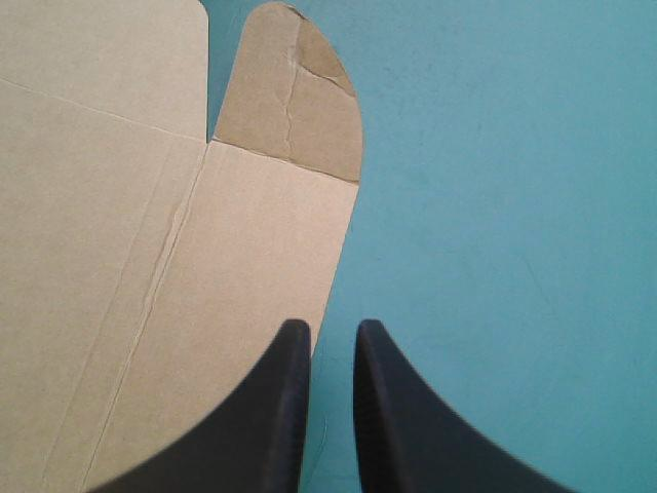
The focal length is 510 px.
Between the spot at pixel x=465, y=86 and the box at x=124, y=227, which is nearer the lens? box at x=124, y=227
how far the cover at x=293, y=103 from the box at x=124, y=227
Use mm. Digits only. 132
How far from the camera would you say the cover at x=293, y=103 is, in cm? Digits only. 33.6
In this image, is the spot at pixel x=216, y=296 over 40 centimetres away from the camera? No
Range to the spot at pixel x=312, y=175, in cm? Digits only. 32.4
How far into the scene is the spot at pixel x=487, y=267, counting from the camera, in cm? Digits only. 32.0
